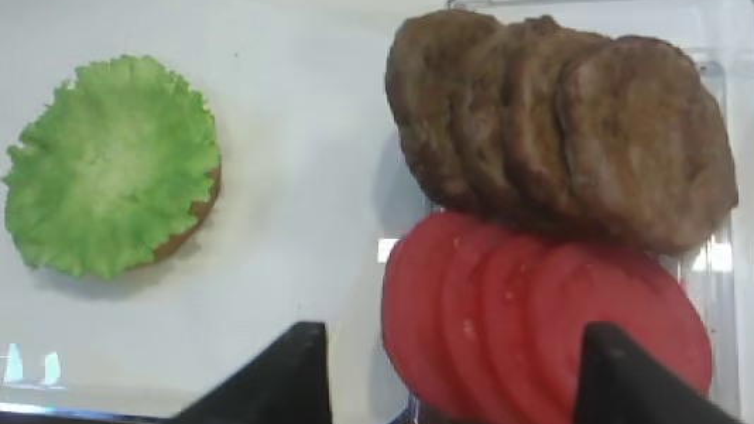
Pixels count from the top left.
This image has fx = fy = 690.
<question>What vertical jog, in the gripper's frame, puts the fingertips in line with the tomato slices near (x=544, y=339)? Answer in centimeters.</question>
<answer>6 down</answer>
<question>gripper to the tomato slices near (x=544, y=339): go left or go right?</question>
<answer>right</answer>
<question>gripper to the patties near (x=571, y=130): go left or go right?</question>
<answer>right</answer>
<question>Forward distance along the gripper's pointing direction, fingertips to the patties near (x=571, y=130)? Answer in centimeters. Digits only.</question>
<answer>15</answer>
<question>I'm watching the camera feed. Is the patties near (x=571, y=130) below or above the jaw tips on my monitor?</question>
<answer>above</answer>
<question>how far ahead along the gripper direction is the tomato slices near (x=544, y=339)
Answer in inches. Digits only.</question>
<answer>5</answer>
